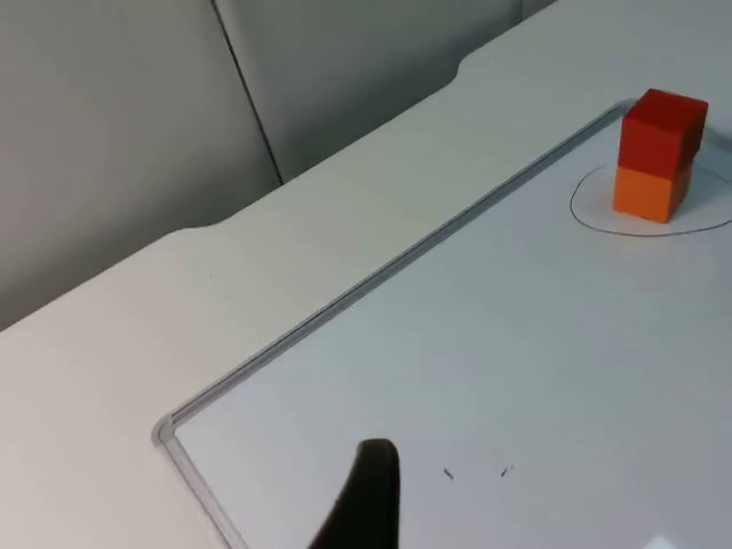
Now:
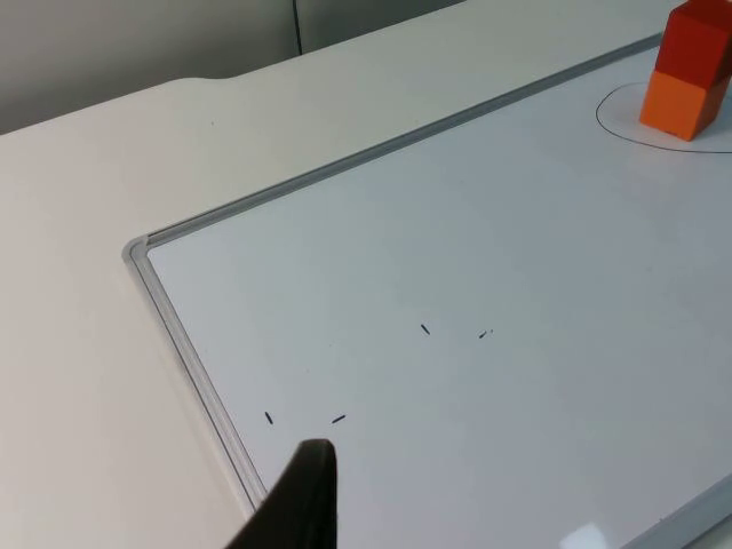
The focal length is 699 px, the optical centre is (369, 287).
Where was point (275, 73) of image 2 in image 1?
[260, 211]
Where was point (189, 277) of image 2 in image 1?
[218, 453]
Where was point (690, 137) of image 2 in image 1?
[665, 220]
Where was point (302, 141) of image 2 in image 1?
[299, 281]
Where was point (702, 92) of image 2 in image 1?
[668, 182]
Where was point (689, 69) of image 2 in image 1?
[650, 164]
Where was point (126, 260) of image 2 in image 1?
[156, 444]
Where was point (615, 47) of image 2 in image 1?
[577, 128]
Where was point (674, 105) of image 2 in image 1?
[643, 195]
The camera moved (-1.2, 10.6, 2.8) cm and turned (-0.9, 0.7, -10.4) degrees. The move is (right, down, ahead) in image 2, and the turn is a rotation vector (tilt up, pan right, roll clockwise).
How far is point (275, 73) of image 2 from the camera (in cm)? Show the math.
Match in image 1: (260, 211)
Lens distortion: small
With the camera's turn undone = (260, 211) rotated by (0.9, -0.7, 10.4) degrees = (268, 180)
Shift in y = 180 - 73 = 107 px
Pixels from centre = 180 - 287 = -107 px
Depth = (focal length * move down - pixels from centre * move ahead) / shift = (699 * 10.6 - (-107) * 2.8) / 107 = (7409.4 - (-299.6)) / 107 = 7709 / 107 = 72.0 cm
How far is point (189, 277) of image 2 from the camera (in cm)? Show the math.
Match in image 1: (218, 453)
Lens distortion: small
With the camera's turn undone = (218, 453) rotated by (0.9, -0.7, 10.4) degrees = (183, 411)
Shift in y = 411 - 277 = 134 px
Pixels from centre = 411 - 287 = 124 px
Depth = (focal length * move down - pixels from centre * move ahead) / shift = (699 * 10.6 - 124 * 2.8) / 134 = (7409.4 - 347.2) / 134 = 7062.2 / 134 = 52.7 cm
